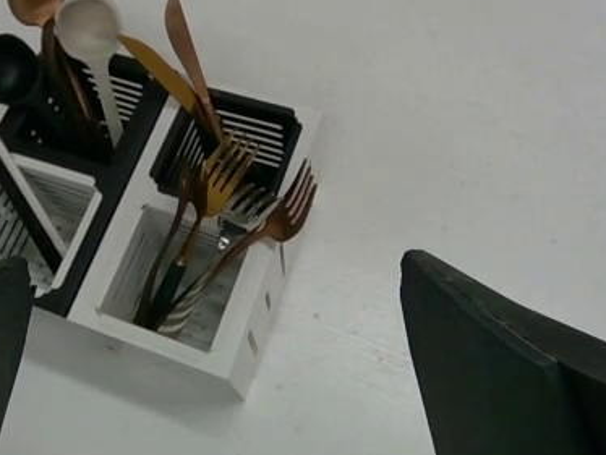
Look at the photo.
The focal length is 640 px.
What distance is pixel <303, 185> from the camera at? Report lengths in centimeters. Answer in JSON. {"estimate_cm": 37.0}
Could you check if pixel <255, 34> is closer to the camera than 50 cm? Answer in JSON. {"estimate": false}
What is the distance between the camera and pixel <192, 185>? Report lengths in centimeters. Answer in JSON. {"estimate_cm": 38.2}
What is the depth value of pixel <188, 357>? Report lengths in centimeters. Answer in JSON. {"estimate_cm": 37.5}
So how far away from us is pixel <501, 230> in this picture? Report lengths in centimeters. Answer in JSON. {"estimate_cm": 54.5}
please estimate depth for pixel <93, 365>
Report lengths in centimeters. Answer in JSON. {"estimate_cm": 49.8}
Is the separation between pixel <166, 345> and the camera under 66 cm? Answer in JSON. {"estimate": true}
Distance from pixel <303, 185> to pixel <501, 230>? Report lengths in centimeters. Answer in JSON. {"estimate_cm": 24.0}
